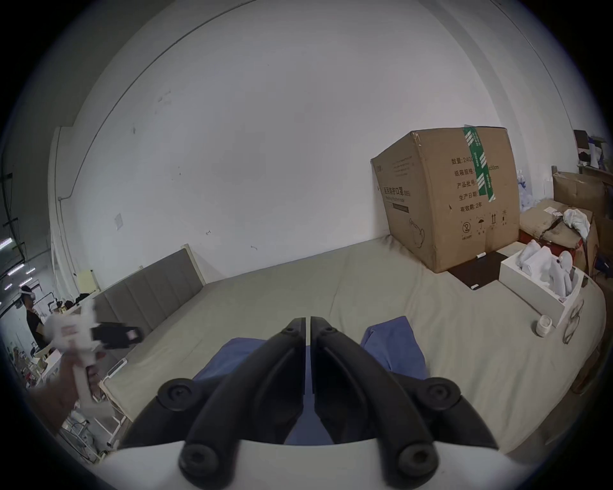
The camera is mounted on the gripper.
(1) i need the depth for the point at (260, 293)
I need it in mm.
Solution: 879 mm
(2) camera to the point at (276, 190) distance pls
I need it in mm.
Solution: 1128 mm
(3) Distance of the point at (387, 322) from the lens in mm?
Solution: 422 mm
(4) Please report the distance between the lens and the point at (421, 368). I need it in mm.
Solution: 253 mm
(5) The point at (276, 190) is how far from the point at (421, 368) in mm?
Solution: 1138 mm
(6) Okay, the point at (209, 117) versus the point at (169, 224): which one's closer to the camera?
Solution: the point at (209, 117)
